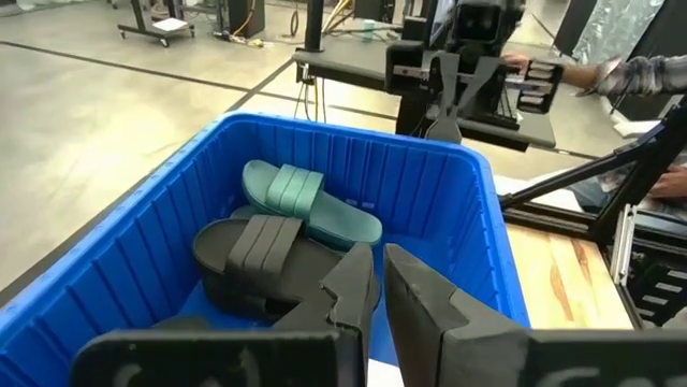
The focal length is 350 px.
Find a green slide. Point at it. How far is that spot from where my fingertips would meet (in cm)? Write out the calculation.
Where the fingertips would meet: at (378, 257), depth ~ 11.0 cm
Green slide: at (282, 189), depth ~ 55.8 cm
Ahead = object depth - fingertip depth = 55.8 - 11.0 = 44.8 cm
Right of the fingertips ~ -11.2 cm
Down from the fingertips ~ -3.1 cm
Total distance = sqrt(ahead**2 + right**2 + down**2) = sqrt(44.8**2 + (-11.2)**2 + (-3.1)**2) = 46.3 cm
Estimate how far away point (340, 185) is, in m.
0.63
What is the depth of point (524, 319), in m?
0.32
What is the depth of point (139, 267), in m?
0.40
